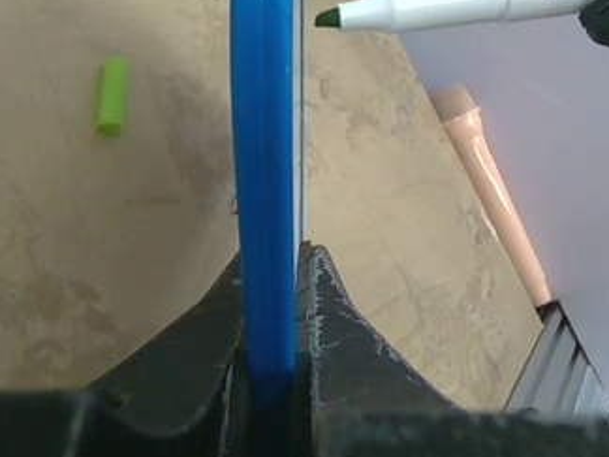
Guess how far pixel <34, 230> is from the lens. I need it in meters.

Roughly 0.289 meters.

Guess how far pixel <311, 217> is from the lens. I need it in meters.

Roughly 0.453 meters.

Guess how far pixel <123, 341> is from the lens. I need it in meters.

Roughly 0.304 meters.

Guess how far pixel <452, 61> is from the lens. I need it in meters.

Roughly 0.728 meters.

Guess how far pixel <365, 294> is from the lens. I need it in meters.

Roughly 0.469 meters.

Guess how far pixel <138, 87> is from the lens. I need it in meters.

Roughly 0.369 meters.

